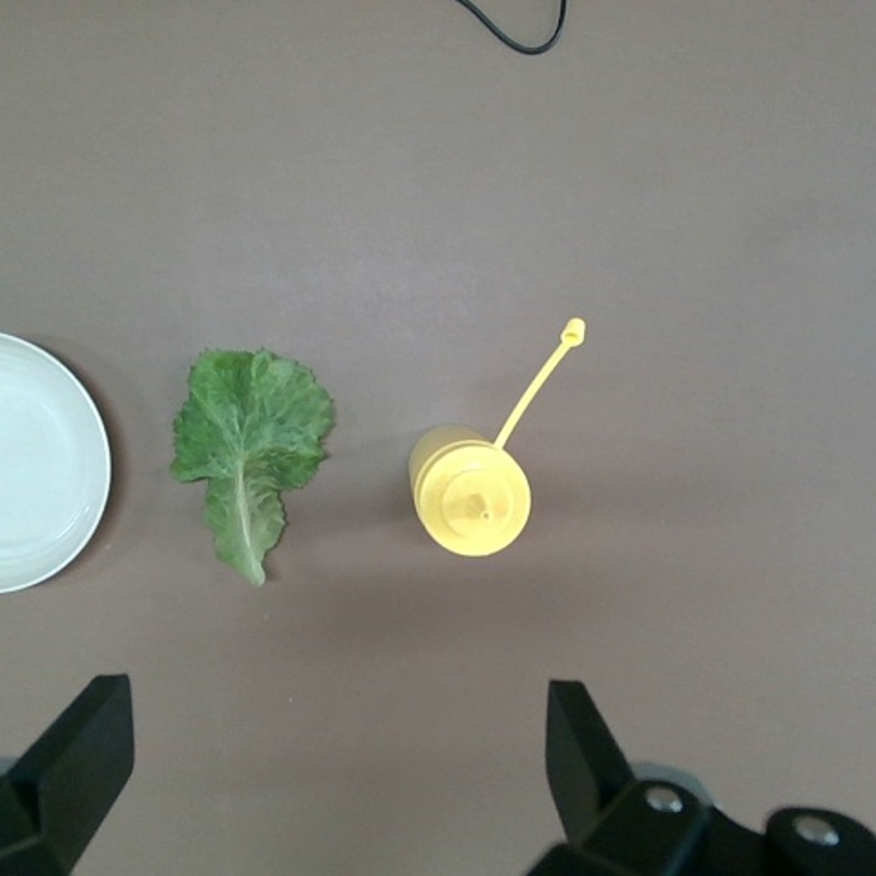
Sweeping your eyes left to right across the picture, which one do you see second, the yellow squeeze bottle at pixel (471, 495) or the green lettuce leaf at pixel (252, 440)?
the yellow squeeze bottle
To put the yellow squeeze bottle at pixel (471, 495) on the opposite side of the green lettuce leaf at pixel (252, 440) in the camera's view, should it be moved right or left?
left
